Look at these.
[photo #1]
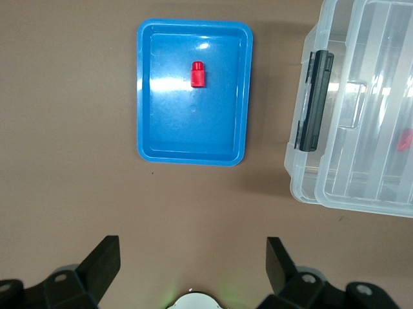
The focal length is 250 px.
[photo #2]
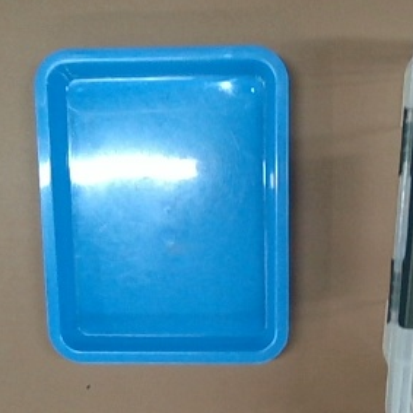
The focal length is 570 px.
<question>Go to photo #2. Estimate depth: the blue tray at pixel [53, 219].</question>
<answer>~23.8 in.</answer>
